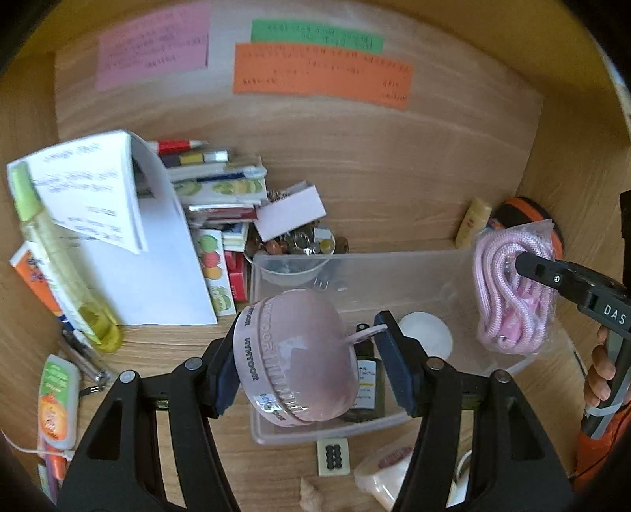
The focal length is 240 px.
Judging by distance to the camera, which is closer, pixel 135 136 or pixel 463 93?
pixel 135 136

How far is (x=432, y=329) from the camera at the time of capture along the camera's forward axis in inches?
8.69

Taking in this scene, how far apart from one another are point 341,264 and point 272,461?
199mm

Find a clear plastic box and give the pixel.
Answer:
[395,263]

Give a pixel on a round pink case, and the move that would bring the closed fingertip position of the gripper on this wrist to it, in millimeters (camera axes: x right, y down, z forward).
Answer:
[300,339], offset (-5, -7, -53)

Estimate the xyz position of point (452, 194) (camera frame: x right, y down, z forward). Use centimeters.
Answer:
(23.1, -10.2, 35.3)

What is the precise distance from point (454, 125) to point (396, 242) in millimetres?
215

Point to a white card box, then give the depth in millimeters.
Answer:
(290, 212), 240 millimeters

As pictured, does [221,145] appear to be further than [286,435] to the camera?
Yes

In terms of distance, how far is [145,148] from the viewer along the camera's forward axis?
0.096 meters

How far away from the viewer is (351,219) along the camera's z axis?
347 millimetres

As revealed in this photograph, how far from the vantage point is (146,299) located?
0.666 feet

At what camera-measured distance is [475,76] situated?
0.217 meters

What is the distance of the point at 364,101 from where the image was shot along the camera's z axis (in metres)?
0.240

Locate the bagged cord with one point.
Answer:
(509, 290)

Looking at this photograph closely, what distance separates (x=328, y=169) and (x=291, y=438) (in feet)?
0.929

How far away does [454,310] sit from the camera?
0.914 feet

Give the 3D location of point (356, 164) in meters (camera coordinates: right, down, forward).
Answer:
(0.053, -0.117, 0.294)

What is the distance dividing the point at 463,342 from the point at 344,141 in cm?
28.9

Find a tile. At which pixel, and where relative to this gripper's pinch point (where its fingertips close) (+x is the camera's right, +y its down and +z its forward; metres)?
(333, 456), offset (0.015, 0.124, 0.011)

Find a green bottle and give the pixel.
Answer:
(58,252)

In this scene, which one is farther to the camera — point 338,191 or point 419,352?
point 338,191

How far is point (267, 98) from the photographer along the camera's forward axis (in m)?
0.221
